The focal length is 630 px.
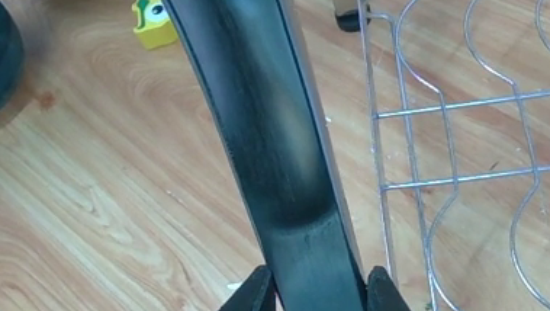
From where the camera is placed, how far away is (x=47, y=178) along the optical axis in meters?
0.417

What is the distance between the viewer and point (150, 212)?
0.383 m

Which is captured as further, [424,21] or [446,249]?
[424,21]

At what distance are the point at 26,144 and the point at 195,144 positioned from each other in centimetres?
12.0

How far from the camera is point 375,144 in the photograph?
36.2cm

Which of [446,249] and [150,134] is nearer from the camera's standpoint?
[446,249]

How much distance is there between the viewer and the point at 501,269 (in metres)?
0.310

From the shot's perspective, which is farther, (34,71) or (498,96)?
(34,71)

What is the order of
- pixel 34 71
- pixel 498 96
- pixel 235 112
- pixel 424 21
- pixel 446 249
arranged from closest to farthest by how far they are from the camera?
pixel 235 112 < pixel 446 249 < pixel 498 96 < pixel 424 21 < pixel 34 71

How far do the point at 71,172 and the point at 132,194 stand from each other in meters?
0.048

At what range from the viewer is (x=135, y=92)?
43.1cm

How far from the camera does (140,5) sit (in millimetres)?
444

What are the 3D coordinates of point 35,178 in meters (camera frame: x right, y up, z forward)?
(-0.151, -0.015, 0.419)

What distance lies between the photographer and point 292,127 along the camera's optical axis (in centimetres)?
11.5

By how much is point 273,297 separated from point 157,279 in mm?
246

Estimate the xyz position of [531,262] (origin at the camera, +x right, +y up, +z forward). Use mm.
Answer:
(133, -55, 307)

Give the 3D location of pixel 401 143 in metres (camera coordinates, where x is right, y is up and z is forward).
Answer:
(0.074, 0.007, 0.360)

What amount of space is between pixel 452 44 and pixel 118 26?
23.5cm

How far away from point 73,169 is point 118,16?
0.122m

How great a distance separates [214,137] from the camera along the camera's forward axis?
39.7 centimetres

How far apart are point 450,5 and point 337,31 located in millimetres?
75

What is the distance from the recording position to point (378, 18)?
1.338ft

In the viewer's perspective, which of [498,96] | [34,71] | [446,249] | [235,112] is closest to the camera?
[235,112]
